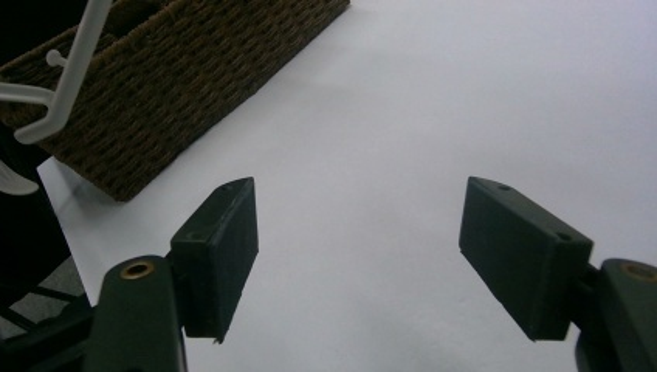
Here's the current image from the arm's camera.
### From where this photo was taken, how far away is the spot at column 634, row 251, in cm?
16.6

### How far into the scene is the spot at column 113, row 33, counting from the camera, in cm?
48.4

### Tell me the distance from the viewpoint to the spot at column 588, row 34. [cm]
26.4

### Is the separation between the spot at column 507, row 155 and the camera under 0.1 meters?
no

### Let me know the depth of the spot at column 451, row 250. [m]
0.199

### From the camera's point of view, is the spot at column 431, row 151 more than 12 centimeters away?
yes

